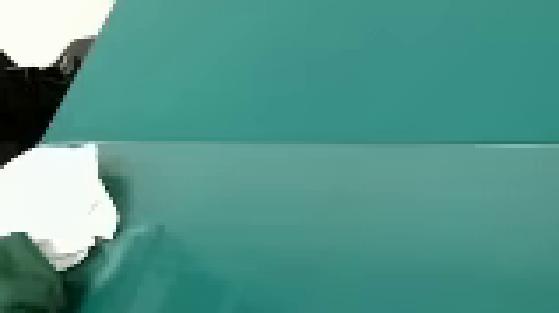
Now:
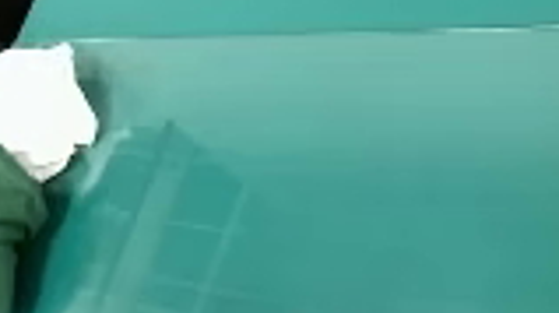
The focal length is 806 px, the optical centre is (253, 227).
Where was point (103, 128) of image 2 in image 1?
[123, 222]
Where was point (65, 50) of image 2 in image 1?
[91, 149]
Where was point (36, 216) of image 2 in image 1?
[56, 302]
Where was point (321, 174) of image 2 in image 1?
[334, 271]
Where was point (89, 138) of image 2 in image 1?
[110, 231]
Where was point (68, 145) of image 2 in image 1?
[89, 237]
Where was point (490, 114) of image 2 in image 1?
[493, 221]
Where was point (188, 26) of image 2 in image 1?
[209, 131]
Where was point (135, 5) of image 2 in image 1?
[159, 111]
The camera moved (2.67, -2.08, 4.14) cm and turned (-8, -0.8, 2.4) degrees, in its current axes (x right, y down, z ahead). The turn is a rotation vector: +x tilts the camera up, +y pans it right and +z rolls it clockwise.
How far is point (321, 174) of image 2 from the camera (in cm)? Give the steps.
Same point in image 1: (334, 271)
Lens distortion: small
Corrected for the turn = (334, 271) rotated by (8, 0.8, -2.4) degrees = (345, 155)
Disparity in x = 345 - 321 = 24 px
Pixels from centre = 345 - 253 = 92 px
Depth = (focal length * move right - pixels from centre * move ahead) / disparity = (806 * 2.67 - 92 * 4.14) / 24 = (2152.02 - 380.88) / 24 = 1771.14 / 24 = 73.8 cm
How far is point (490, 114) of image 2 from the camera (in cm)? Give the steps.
Same point in image 1: (493, 221)
Lens distortion: small
Corrected for the turn = (493, 221) rotated by (8, 0.8, -2.4) degrees = (505, 97)
Disparity in y = 97 - 114 = -17 px
Pixels from centre = 97 - 227 = -130 px
Depth = (focal length * move down - pixels from centre * move ahead) / disparity = (806 * (-2.08) - (-130) * 4.14) / (-17) = (-1676.48 - (-538.2)) / (-17) = -1138.28 / (-17) = 67.0 cm
